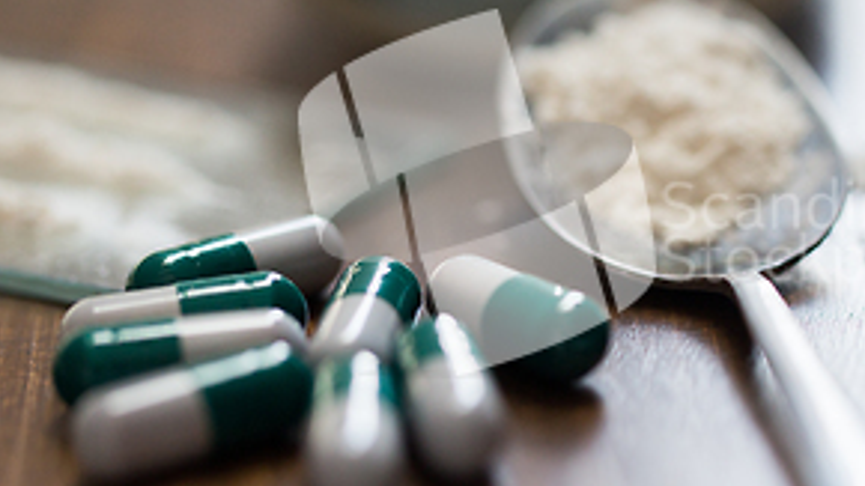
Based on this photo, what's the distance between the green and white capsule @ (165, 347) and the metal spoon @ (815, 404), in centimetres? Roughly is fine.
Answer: 5 cm
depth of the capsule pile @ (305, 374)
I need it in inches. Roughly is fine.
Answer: 5 in
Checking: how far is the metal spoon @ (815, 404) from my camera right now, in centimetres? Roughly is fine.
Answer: 13 cm
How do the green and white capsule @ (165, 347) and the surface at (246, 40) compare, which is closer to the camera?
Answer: the green and white capsule @ (165, 347)
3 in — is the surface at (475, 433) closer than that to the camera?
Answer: no
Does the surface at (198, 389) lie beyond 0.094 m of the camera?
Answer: yes
